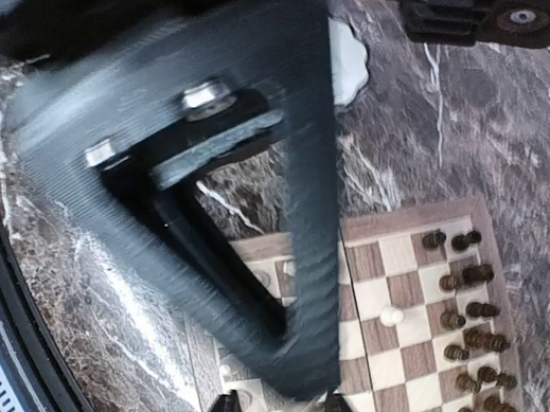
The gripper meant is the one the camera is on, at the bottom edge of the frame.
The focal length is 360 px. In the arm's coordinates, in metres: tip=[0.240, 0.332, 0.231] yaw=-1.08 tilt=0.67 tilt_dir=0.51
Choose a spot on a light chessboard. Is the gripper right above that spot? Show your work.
Light chessboard: at (398, 378)
Where the gripper would land: (286, 340)
Offset right in the picture: about 0.094 m
Offset up in the picture: about -0.034 m
Picture right, in the arm's axes = (cos(yaw), sin(yaw)) = (cos(-1.08), sin(-1.08)) = (0.471, -0.882)
Picture up, in the arm's axes = (-sin(yaw), cos(yaw)) = (0.882, 0.471)
Move = offset right * picture right + offset up * picture up = 0.094 * (0.471, -0.882) + (-0.034) * (0.882, 0.471) = (0.014, -0.099) m
Target = tip + move = (0.240, 0.332) + (0.014, -0.099) = (0.254, 0.233) m
Distance to move = sqrt(0.014^2 + (-0.099)^2) = 0.100 m
Lined up (within 0.02 m)? 0.100 >= 0.02, so no
